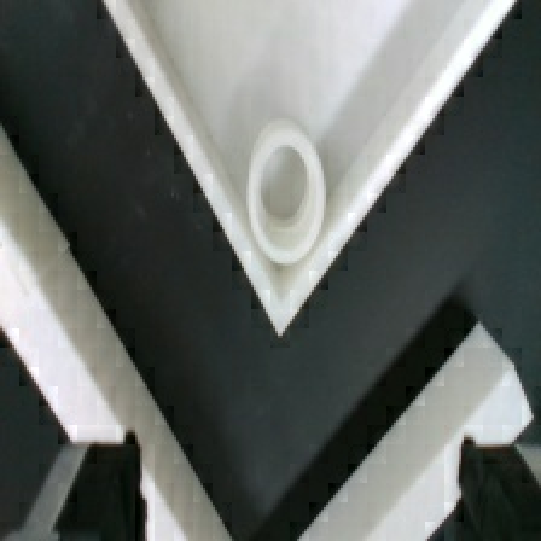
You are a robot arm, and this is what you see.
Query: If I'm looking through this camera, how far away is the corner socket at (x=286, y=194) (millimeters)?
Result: 181 millimeters
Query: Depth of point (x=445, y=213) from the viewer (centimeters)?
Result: 19.1 centimeters
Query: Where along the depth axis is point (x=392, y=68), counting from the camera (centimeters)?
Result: 17.3 centimeters
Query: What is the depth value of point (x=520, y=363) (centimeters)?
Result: 20.7 centimeters
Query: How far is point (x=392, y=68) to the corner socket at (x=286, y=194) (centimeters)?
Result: 5.7 centimeters
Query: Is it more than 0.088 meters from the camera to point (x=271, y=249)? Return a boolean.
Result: true
